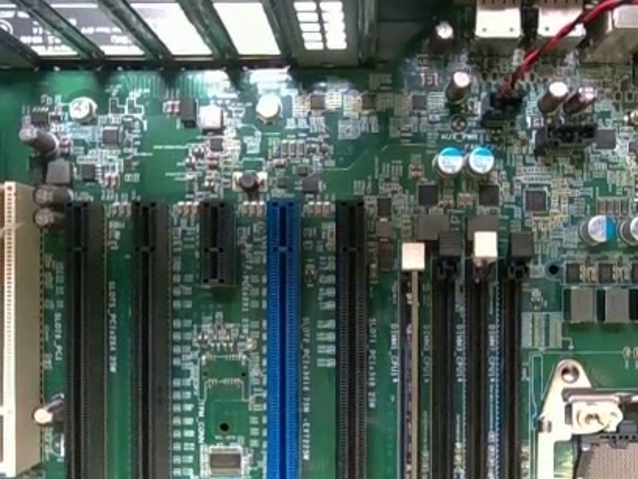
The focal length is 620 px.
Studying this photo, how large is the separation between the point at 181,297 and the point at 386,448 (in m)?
0.080

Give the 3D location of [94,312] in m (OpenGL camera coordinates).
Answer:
(-0.069, -0.023, -0.193)

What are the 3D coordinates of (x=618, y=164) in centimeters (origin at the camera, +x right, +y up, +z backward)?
(9.5, 2.4, -18.9)

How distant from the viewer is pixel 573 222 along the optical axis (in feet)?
0.618

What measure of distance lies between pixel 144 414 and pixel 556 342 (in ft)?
0.423

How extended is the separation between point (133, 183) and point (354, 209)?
0.072 metres

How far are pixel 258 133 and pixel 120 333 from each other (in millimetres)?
76

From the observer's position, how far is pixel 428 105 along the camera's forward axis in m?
0.195

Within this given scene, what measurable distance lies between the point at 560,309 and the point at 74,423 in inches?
6.01

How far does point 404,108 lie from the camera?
0.195 m

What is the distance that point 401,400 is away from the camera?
7.38 inches

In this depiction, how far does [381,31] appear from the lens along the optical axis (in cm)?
19.7

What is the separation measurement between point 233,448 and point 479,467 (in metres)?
0.077

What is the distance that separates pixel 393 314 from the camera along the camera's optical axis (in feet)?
0.625

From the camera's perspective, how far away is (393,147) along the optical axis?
195 mm

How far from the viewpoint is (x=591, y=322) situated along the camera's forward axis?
18.5 cm

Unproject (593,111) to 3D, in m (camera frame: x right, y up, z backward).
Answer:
(0.087, 0.041, -0.190)

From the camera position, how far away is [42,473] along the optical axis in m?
0.195
